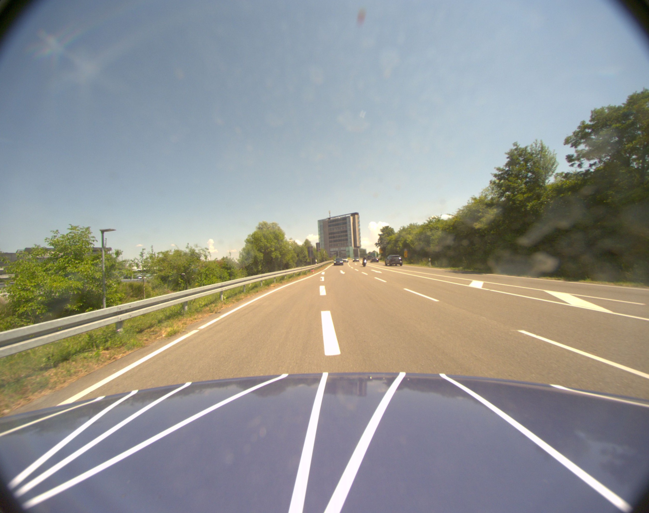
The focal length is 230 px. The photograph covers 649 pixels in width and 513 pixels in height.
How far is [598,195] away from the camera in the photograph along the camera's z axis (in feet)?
44.3

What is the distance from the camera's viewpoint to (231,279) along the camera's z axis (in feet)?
101

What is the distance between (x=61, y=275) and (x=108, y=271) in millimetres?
1616

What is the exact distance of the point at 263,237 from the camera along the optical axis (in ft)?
140

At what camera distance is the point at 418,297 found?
8.93 metres

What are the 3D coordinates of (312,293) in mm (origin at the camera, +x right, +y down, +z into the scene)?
(-620, 1617, 10566)

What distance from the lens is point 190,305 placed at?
658 centimetres

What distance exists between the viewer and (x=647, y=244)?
11.9m

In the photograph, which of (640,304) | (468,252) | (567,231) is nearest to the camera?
(640,304)

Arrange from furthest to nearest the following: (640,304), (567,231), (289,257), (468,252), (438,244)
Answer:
(289,257) > (438,244) > (468,252) > (567,231) > (640,304)

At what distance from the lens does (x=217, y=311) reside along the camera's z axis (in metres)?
7.50

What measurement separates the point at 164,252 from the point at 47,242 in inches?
356

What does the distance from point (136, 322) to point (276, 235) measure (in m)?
38.8

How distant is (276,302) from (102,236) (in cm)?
1028

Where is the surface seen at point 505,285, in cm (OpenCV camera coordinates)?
(903, 132, 1146)

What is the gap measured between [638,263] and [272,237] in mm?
40634

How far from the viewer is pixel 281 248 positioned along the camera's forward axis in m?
43.2

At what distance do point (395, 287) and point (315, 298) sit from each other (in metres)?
4.73

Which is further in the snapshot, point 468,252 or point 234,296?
point 468,252

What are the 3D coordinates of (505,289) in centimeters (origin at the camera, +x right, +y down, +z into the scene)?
(800, 135, 1012)

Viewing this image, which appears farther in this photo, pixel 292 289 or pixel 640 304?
pixel 292 289

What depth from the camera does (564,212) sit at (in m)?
15.6
